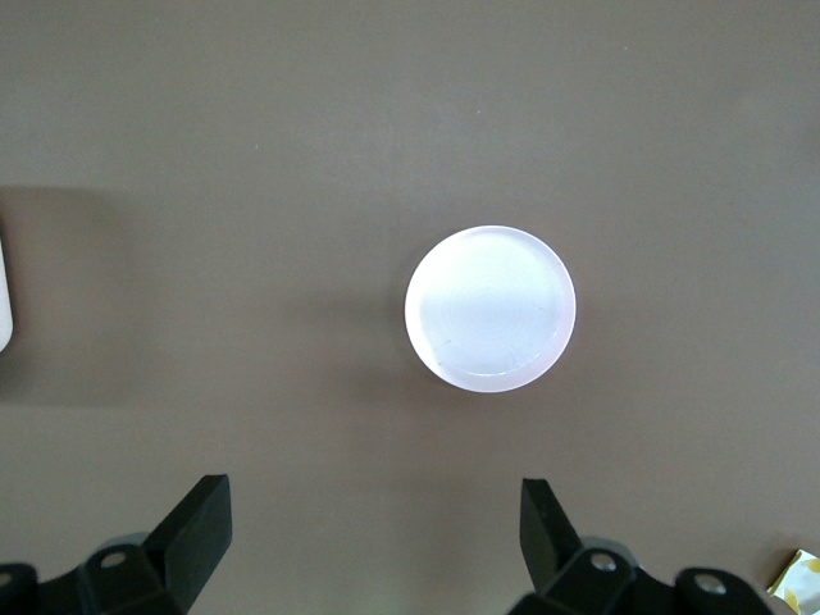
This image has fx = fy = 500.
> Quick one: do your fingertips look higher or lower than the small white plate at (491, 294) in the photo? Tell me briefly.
In the photo, the fingertips appear lower than the small white plate at (491, 294).
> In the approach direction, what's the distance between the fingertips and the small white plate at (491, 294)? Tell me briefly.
Around 39.4 centimetres to go.
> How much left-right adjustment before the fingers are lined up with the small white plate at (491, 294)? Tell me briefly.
Close to 10.1 centimetres to the right.
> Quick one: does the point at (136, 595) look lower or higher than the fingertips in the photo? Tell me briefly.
The point at (136, 595) is lower in the photo.
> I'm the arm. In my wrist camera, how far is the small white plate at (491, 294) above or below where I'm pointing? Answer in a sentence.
It's 3.1 centimetres up.
